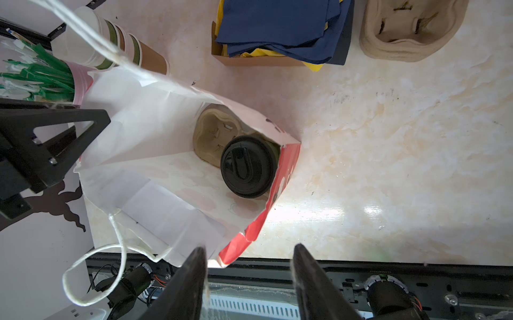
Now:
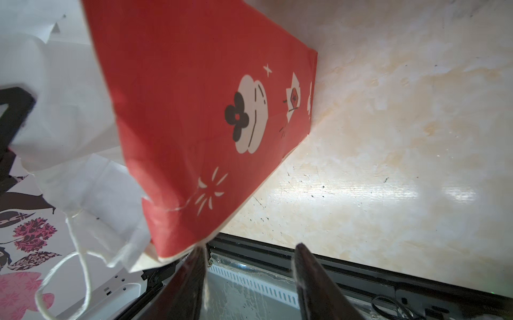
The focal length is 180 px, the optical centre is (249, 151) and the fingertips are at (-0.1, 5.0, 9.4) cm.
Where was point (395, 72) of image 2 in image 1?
[311, 126]
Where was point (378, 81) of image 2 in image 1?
[303, 131]
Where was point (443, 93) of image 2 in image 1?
[335, 140]
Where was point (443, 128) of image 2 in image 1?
[337, 160]
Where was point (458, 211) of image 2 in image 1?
[351, 209]
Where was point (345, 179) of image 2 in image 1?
[289, 194]
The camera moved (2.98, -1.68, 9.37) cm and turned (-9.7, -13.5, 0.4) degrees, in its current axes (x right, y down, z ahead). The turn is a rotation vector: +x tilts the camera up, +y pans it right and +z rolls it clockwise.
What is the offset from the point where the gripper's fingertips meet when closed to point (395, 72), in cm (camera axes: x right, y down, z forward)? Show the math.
Same point in image 1: (311, 126)
Lens distortion: small
Without the rotation = (311, 126) rotated by (9.7, 13.5, -0.4) degrees = (368, 88)
Shift in x = 368 - 395 = -27 px
Pixels from centre = 368 - 249 = 119 px
Depth = (focal length × move right - pixels from centre × move ahead) / shift = (180 × 2.98 - 119 × 9.37) / (-27) = (536.4 - 1115.03) / (-27) = -578.63 / (-27) = 21.4 cm
Right of the camera ≈ 17.4 cm
Down from the camera ≈ -8.8 cm
Offset = (right, down, depth) - fingertips = (17.4, -8.8, 21.4) - (-0.1, 5.0, 9.4) = (17.5, -13.8, 12.0) cm
Would the fingertips close on that exact spot? no
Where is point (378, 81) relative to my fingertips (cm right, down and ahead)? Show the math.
Same point in image 1: (303, 131)
Lens distortion: small
Without the rotation = (303, 131) rotated by (9.7, 13.5, -0.4) degrees = (357, 94)
Shift in x = 357 - 378 = -21 px
Pixels from centre = 357 - 249 = 108 px
Depth = (focal length × move right - pixels from centre × move ahead) / shift = (180 × 2.98 - 108 × 9.37) / (-21) = (536.4 - 1011.96) / (-21) = -475.56 / (-21) = 22.6 cm
Right of the camera ≈ 16.3 cm
Down from the camera ≈ -8.3 cm
Offset = (right, down, depth) - fingertips = (16.3, -8.3, 22.6) - (-0.1, 5.0, 9.4) = (16.4, -13.3, 13.2) cm
Would the fingertips close on that exact spot? no
